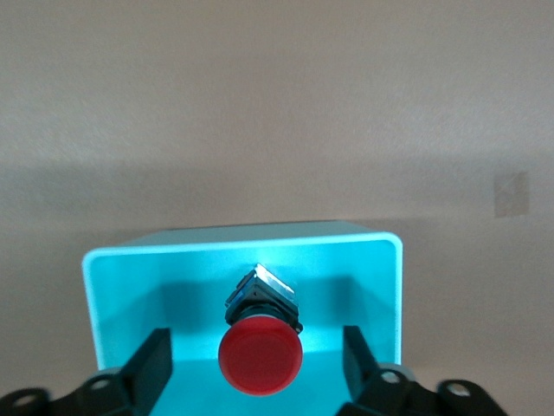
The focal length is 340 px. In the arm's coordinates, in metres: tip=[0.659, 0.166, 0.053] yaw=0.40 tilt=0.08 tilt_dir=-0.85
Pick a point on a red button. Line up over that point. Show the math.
Red button: pixel (260, 355)
Going straight down, the gripper lands at: (258, 338)
Offset right in the image ≈ 0.001 m
Offset up in the image ≈ 0.003 m
Image right, in the arm's axes = (cos(yaw), sin(yaw)) = (cos(0.40), sin(0.40)) = (0.921, 0.389)
Image up, in the arm's axes = (-sin(yaw), cos(yaw)) = (-0.389, 0.921)
Move = offset right · image right + offset up · image up = 0.001 · (0.921, 0.389) + 0.003 · (-0.389, 0.921) = (0.000, 0.003) m
Target = tip + move = (0.659, 0.166) + (0.000, 0.003) = (0.659, 0.169) m
Distance to move = √(0.000² + 0.003²) = 0.003 m
Already lined up (within 0.02 m)? 0.003 < 0.02, so yes
